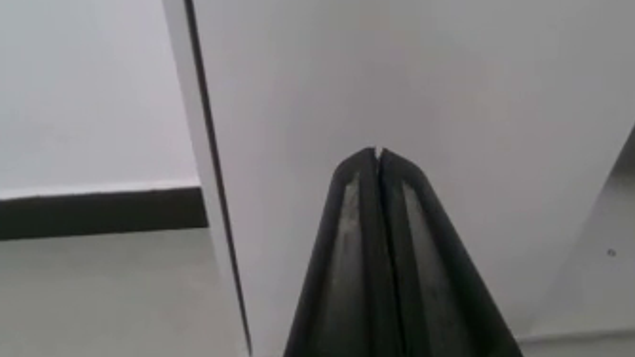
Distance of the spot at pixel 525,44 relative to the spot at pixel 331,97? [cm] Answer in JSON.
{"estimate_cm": 8}
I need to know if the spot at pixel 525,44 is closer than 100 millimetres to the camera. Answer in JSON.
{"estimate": false}
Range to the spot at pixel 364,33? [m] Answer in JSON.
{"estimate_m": 0.25}
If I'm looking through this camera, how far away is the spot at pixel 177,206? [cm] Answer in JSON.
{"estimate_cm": 63}
